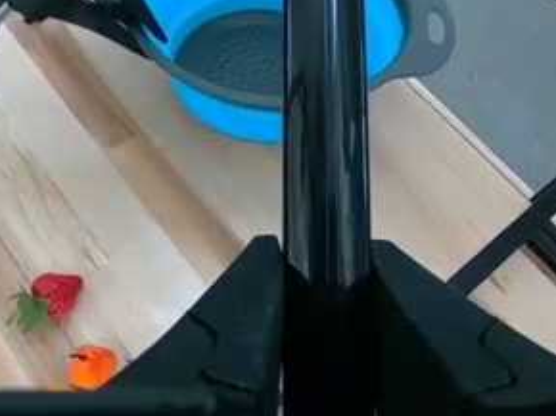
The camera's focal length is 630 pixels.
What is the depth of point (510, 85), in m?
1.708
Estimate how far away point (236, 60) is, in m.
0.490
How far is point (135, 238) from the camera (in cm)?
46.7
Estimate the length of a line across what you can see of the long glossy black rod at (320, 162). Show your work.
True span ≈ 1.3 cm
Opposite edges: (284, 163), (366, 162)
Span in the image = sqrt((366 - 284)^2 + (163 - 162)^2) = 82 px
